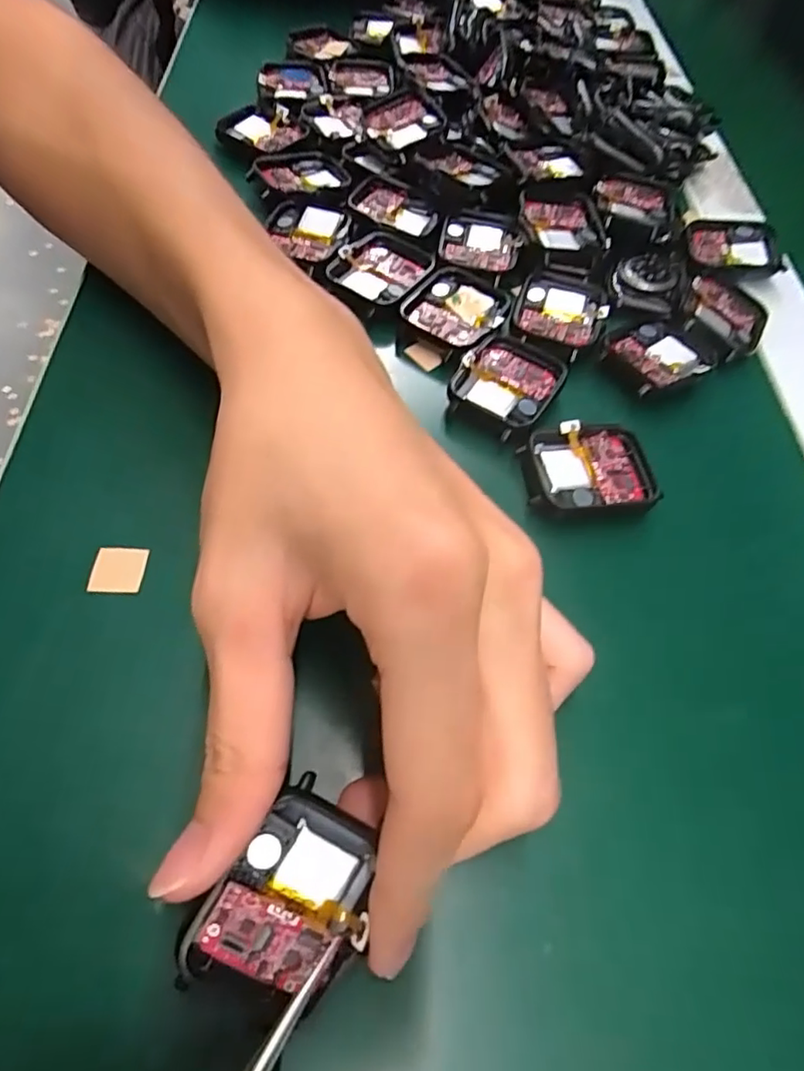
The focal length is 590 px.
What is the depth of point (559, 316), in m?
0.249
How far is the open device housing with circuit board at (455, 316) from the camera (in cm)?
24.5
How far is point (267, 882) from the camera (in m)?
0.128
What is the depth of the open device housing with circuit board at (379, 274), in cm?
25.4
